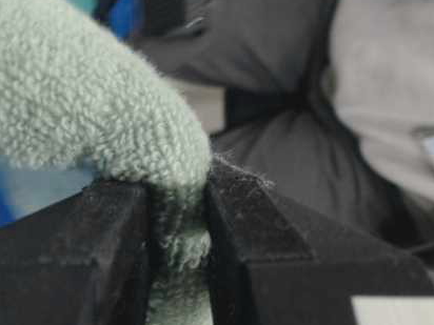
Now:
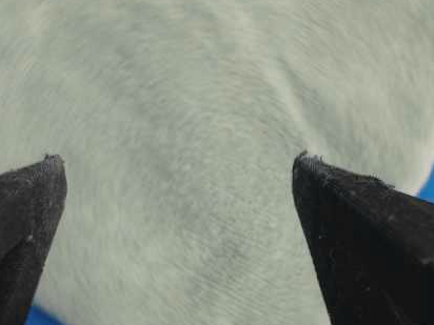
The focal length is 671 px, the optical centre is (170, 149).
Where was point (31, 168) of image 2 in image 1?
on the gripper
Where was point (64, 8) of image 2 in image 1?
out of view
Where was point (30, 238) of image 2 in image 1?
on the gripper
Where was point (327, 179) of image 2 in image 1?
on the gripper
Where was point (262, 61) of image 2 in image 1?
out of view
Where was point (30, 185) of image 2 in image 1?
on the gripper
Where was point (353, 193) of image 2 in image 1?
on the gripper
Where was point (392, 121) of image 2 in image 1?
out of view
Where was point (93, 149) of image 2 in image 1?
out of view
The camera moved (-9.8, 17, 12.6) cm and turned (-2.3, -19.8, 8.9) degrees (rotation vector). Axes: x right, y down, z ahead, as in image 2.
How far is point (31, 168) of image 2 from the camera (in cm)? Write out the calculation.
In image 1: it moves with the camera, so can't triangulate
Estimated depth ~ 15.0 cm
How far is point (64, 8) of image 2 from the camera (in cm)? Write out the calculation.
In image 1: out of view, so can't triangulate
Estimated depth ~ 31.4 cm
